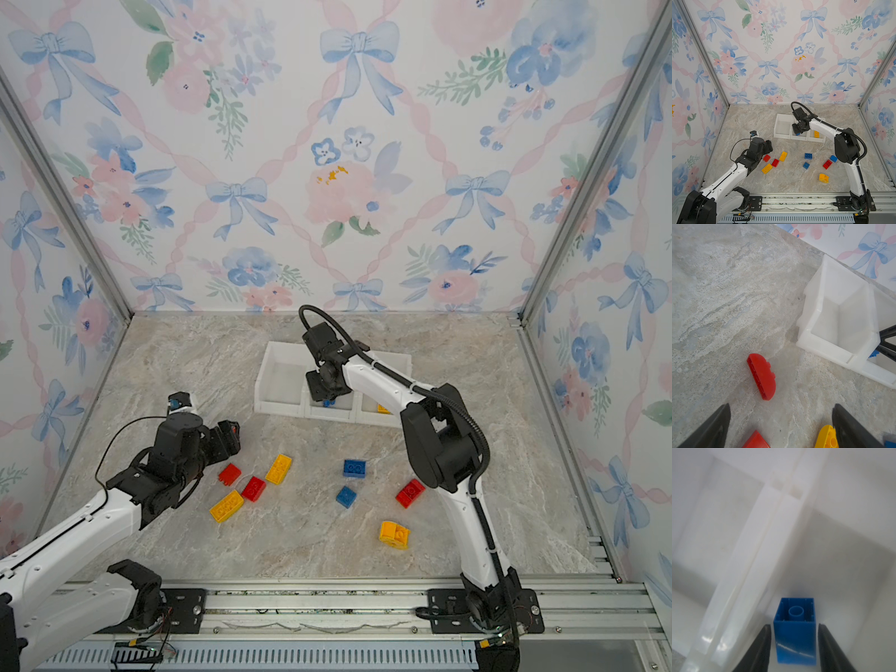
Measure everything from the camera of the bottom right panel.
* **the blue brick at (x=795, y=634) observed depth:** 9.5 centimeters
